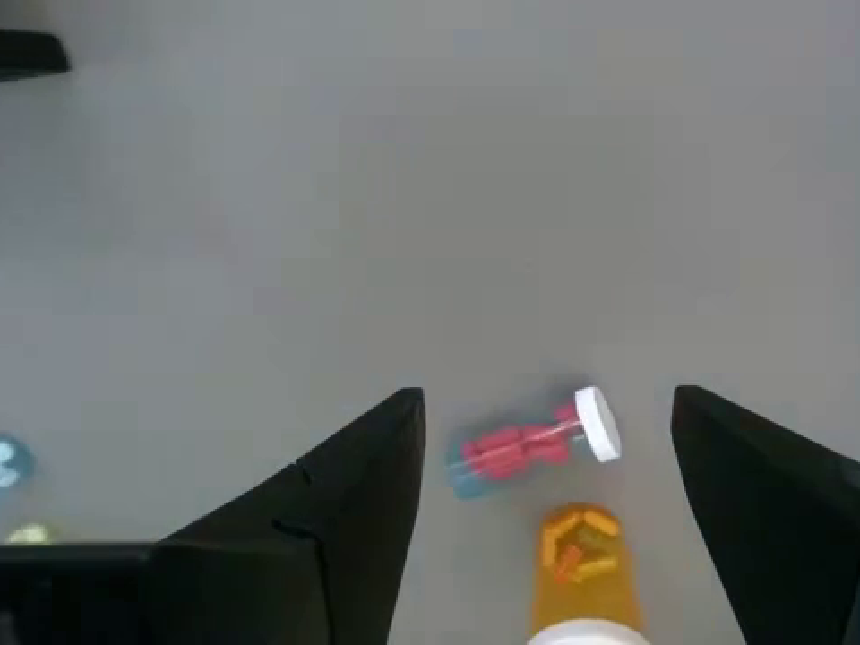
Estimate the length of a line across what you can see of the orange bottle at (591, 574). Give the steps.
Real size ≈ 4.1 cm
Edges: (536, 574), (633, 574)
Apparent size = 633 − 536 = 97 px
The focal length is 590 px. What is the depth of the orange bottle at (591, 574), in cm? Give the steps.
Depth = focal length × real size / apparent size = 590 × 4.1 / 97 = 24.9 cm
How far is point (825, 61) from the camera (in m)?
0.173
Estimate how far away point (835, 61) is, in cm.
17.3
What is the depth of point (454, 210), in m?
0.197
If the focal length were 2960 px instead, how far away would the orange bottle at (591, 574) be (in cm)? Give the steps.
Depth = focal length × real size / apparent size = 2960 × 4.1 / 97 = 125.1 cm
